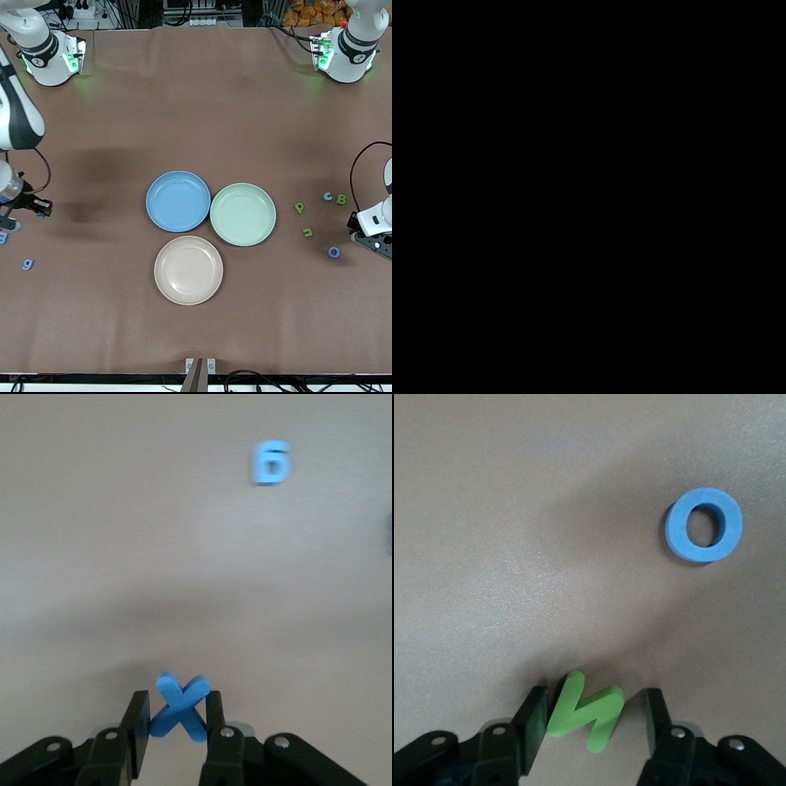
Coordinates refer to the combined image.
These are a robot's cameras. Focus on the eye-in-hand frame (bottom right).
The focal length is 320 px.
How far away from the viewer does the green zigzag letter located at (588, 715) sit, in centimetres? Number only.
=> 14.7
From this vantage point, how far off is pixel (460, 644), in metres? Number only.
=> 0.156
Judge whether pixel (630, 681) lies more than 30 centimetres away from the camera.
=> nope
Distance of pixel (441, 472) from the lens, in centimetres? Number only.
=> 14.8
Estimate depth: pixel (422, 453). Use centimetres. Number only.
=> 14.8
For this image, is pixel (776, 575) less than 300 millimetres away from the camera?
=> yep
